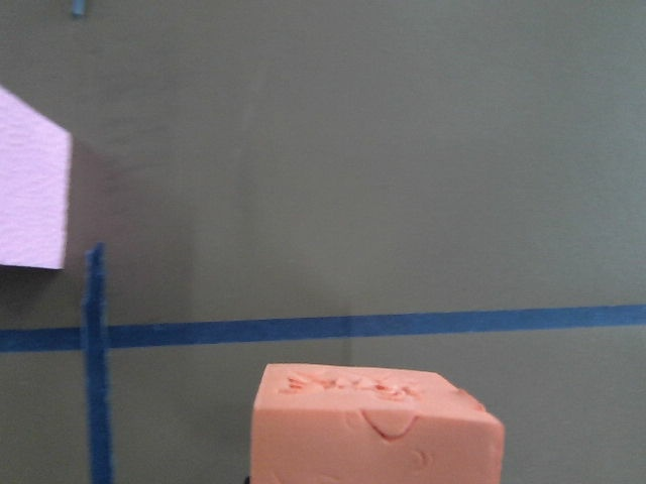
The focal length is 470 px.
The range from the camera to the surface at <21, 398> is 18.9 centimetres.
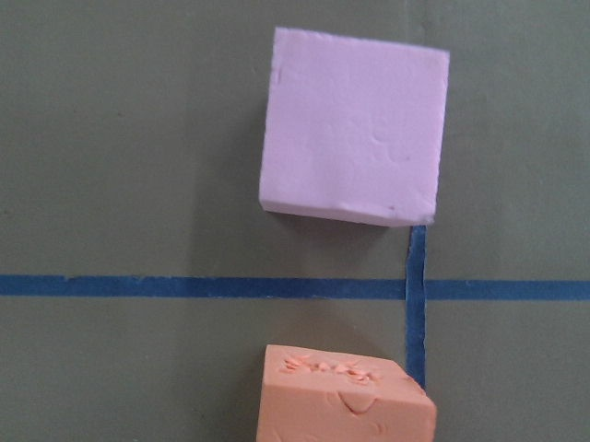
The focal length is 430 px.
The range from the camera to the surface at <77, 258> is 19.2 centimetres.
